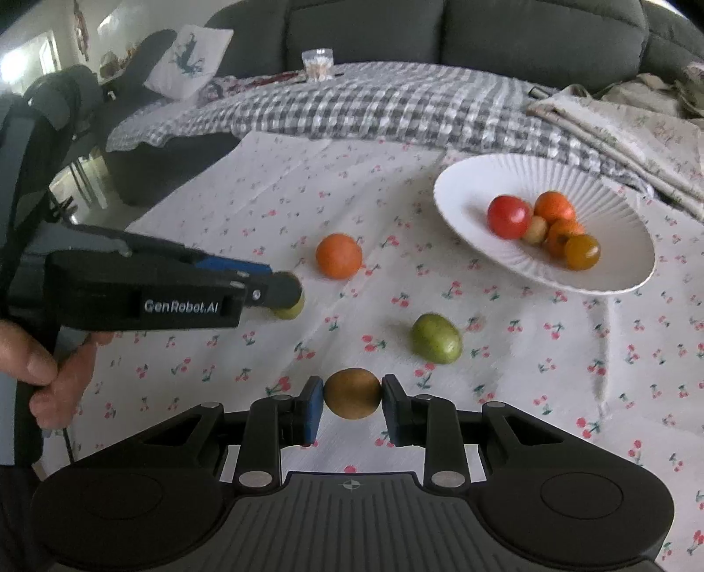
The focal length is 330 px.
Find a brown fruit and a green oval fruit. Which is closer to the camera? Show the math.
Brown fruit: at (350, 392), depth: about 13.1 cm
Green oval fruit: at (436, 340), depth: about 19.2 cm
Comparison: 13.1 < 19.2
Closer to the camera: brown fruit
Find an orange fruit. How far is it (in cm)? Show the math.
Position in the image: (338, 255)
Endpoints: (316, 256), (362, 256)
Span in pixels = 362 - 316 = 46 px
Real span: about 3.6 cm
Distance from the camera = focal length * real span / span in pixels = 330 * 3.6 / 46 = 25.8 cm
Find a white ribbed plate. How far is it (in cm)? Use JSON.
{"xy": [465, 189], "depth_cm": 28.8}
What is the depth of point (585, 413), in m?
0.16
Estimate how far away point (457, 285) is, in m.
0.25
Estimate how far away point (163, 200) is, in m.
0.45
